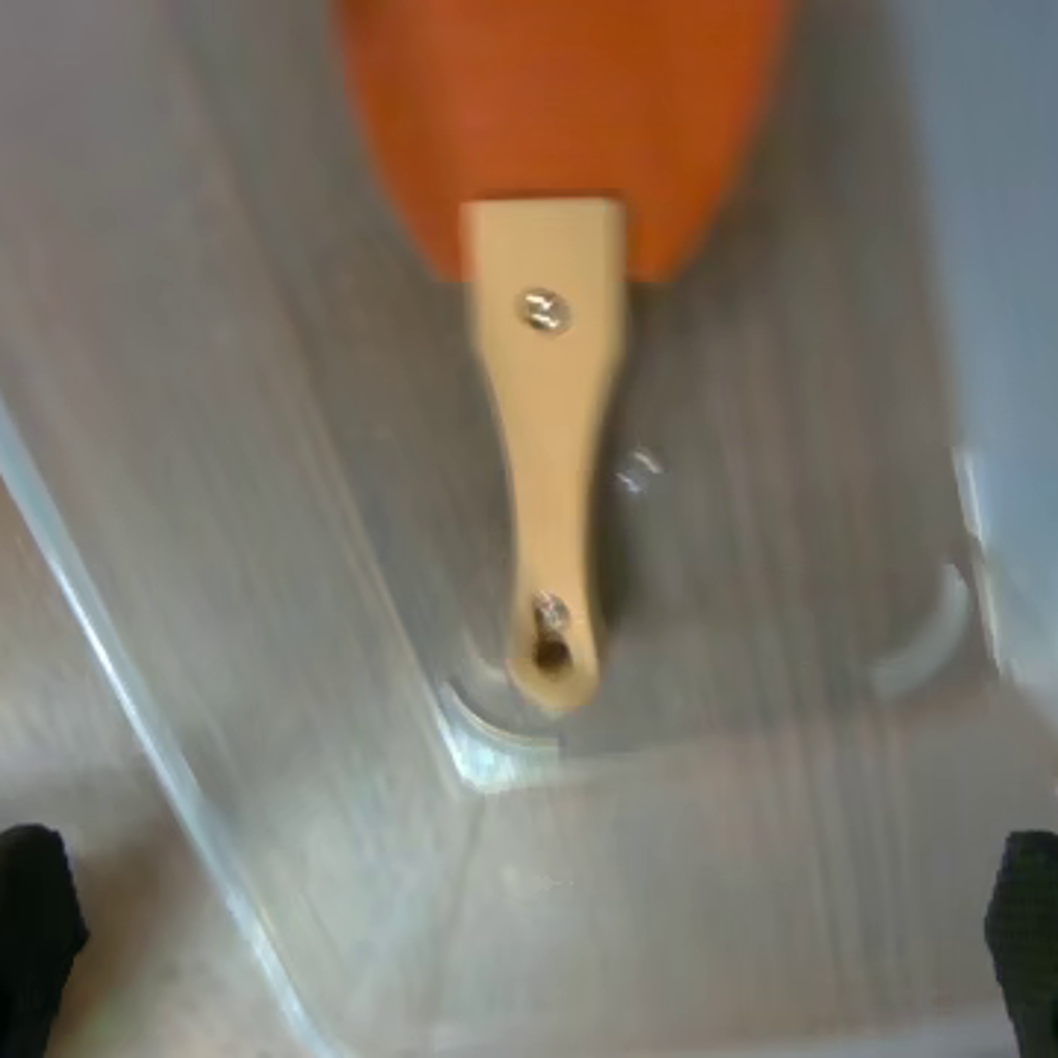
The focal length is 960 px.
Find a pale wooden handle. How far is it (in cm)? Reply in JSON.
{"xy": [542, 239], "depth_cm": 21.4}
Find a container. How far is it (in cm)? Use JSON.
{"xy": [933, 459], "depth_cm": 24.2}
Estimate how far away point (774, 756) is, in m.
0.277
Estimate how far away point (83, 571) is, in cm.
28.5
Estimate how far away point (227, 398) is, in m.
0.260
